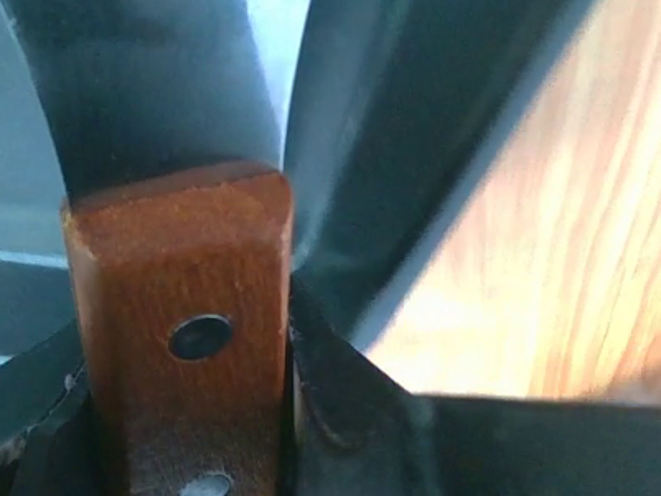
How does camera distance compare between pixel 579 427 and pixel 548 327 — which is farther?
pixel 548 327

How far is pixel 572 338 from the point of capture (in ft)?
0.68

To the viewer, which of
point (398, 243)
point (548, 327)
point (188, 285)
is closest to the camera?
point (188, 285)

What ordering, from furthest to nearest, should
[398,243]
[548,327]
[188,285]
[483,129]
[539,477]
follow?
[548,327]
[398,243]
[483,129]
[188,285]
[539,477]

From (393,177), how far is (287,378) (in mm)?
69

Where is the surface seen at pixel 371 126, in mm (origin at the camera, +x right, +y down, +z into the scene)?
(8, -24, 138)

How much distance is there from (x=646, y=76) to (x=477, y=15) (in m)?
0.03

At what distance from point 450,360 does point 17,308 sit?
12.4 cm

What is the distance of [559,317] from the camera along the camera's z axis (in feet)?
0.65

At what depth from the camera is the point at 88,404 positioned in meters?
0.08

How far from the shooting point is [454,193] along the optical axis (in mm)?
154

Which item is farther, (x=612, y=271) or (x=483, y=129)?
(x=612, y=271)

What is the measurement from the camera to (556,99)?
0.436ft

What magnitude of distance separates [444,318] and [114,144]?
0.463 ft

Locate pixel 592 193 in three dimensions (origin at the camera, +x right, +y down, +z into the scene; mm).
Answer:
(53, -12, 155)

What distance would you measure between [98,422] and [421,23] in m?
0.08

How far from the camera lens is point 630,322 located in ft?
0.65

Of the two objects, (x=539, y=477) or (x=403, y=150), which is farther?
(x=403, y=150)

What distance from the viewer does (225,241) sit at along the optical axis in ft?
0.23

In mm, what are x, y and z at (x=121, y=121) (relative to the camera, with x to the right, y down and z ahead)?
(-21, -13, 68)

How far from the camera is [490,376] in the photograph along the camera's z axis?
0.23 m

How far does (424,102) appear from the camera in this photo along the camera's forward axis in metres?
0.13

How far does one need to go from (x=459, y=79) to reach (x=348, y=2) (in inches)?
0.99
